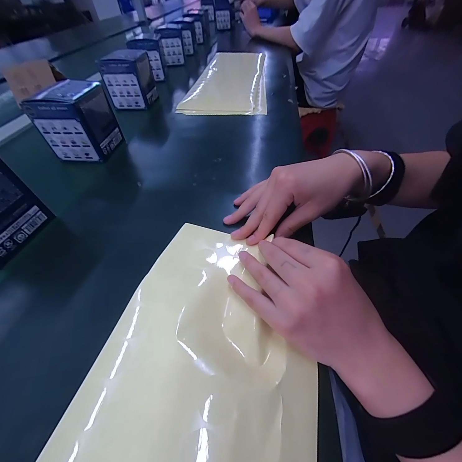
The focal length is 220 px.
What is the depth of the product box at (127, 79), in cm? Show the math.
Endpoints: (121, 49), (137, 109)
Real span ~ 13.5 cm
Span in pixels = sqrt((137 - 121)**2 + (109 - 49)**2) = 62 px
Depth = focal length * real span / span in pixels = 220 * 13.5 / 62 = 47.9 cm
